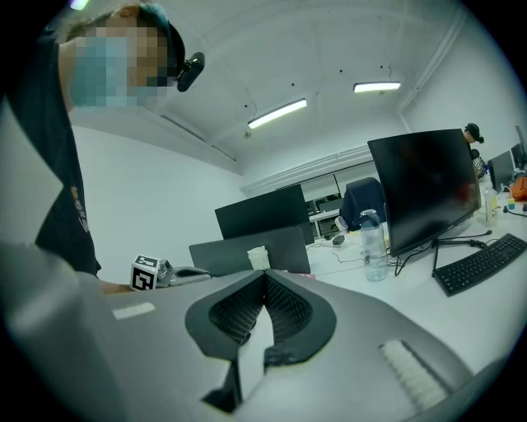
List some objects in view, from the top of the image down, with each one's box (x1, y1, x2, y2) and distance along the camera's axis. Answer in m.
ceiling light: [248, 99, 307, 129], 1.755 m
dark blue office chair: [340, 177, 386, 231], 0.990 m
black computer monitor: [216, 185, 314, 244], 0.726 m
clear plastic bottle: [361, 209, 388, 281], 0.329 m
white paper cup: [247, 246, 270, 270], 0.520 m

